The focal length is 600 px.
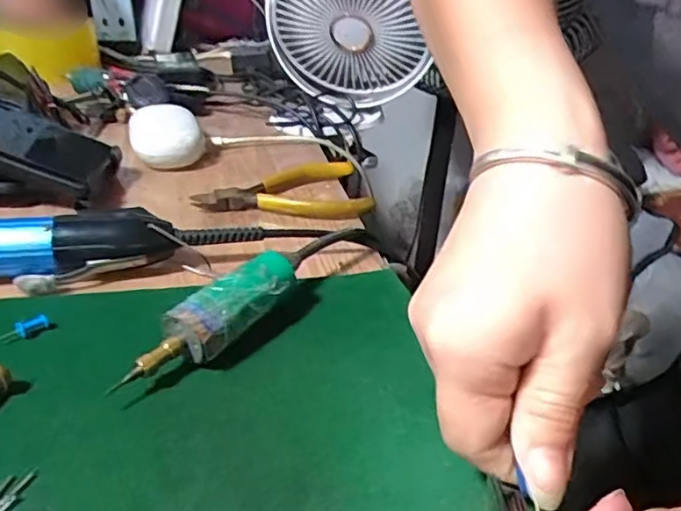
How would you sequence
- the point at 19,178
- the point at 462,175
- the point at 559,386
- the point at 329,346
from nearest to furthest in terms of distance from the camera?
the point at 559,386 → the point at 329,346 → the point at 19,178 → the point at 462,175

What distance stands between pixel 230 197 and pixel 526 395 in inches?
10.73

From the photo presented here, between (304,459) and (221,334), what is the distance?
2.64 inches

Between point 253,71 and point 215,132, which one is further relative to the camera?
point 253,71

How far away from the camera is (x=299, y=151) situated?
1.744 ft

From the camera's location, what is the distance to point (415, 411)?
0.249 m

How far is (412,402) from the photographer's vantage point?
253 mm

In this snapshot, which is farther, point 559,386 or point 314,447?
point 314,447

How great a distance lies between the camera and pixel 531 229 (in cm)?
18.1

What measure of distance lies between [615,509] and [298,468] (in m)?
0.107

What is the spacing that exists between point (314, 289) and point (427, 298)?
139 mm

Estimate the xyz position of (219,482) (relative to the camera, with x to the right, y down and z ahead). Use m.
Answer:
(-0.043, 0.081, 0.216)

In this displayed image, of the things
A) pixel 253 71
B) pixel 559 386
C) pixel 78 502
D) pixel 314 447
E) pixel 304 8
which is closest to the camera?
pixel 559 386

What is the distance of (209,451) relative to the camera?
0.226 meters

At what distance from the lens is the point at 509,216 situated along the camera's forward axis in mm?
186

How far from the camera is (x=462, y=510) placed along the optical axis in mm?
209

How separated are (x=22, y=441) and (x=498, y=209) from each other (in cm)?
19.2

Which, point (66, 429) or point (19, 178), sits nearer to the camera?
point (66, 429)

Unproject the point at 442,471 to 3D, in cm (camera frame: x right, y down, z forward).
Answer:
(3.8, 8.0, 22.3)

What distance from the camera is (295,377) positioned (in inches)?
10.47

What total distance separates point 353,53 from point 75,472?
1.493ft

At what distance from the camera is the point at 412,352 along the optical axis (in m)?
0.283

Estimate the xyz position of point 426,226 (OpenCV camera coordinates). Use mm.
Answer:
(177, -61, 1250)
